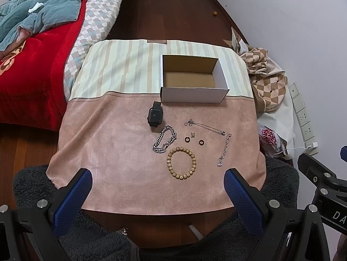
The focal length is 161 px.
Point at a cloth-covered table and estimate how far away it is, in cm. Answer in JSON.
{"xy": [109, 154], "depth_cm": 38.5}
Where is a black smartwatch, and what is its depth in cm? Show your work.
Position in the image: (155, 116)
Edge pixels: (153, 127), (156, 101)
Apparent size = sqrt((156 - 153)^2 + (127 - 101)^2) = 26 px
Actual size: about 6.7 cm
Depth = focal length * actual size / apparent size = 161 * 6.7 / 26 = 41.5 cm
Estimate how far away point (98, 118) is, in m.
0.416
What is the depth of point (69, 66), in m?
0.471
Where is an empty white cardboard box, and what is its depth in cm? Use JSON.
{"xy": [194, 95], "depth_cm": 41.6}
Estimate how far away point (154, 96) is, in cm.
45.7
